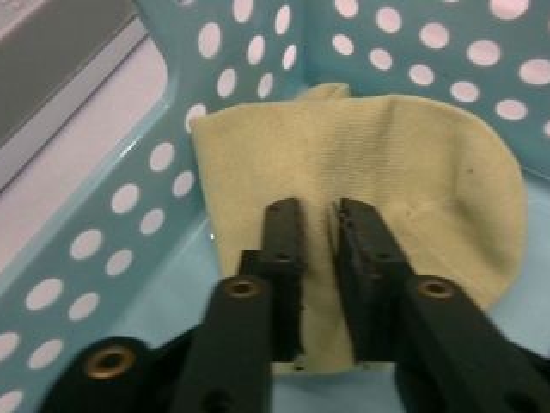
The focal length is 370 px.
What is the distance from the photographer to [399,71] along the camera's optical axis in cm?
12.6

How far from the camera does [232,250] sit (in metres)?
0.096

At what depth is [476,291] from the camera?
89 millimetres

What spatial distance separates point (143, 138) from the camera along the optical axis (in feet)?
0.316

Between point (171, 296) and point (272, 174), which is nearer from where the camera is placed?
point (272, 174)

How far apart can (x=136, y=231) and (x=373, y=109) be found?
7.4 cm

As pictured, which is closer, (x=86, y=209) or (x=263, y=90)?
(x=86, y=209)

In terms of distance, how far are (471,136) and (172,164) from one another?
3.17 inches

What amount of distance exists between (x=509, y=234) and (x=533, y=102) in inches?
1.82

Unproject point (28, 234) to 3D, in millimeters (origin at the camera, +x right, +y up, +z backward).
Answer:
(-93, -11, -143)

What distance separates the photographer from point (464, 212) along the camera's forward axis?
9.4 centimetres

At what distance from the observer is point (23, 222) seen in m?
0.145

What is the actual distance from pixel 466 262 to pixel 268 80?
0.085 m

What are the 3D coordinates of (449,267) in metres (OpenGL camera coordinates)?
(0.043, -0.015, -0.091)

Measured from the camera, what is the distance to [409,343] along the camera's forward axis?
6.3 centimetres

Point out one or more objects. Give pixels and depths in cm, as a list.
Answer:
- pale yellow sock (403,162): 9.6 cm

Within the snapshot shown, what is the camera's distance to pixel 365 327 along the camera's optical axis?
70 millimetres
